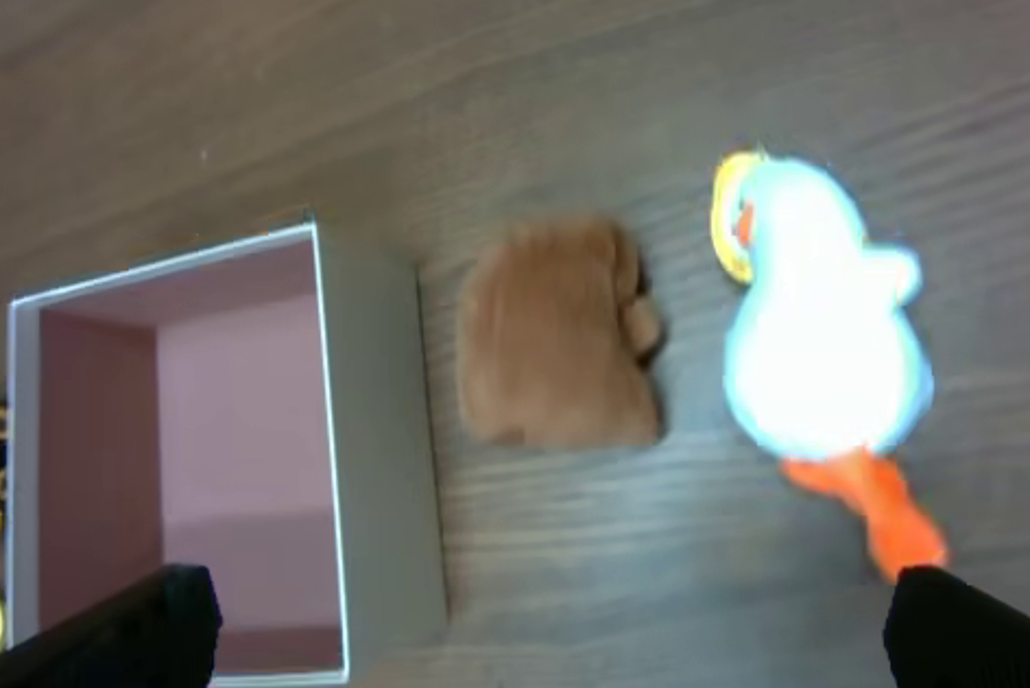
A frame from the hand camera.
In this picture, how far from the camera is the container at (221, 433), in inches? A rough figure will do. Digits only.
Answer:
17
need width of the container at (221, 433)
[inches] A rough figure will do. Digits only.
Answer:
8
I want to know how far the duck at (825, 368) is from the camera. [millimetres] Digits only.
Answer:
259
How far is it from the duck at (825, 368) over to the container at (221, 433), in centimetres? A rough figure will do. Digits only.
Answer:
34
